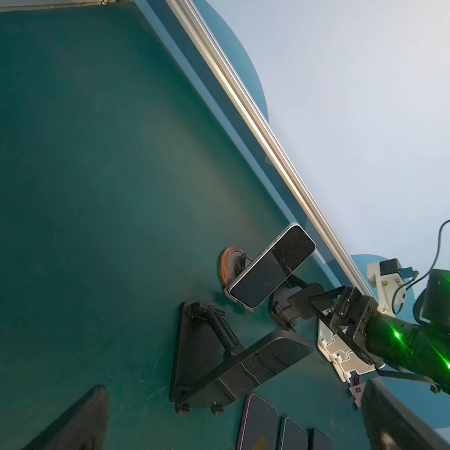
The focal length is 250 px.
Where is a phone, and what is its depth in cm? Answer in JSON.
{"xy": [273, 266], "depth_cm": 38.3}
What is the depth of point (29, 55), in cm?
27.9
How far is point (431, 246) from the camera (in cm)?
62.9
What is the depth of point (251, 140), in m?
0.555
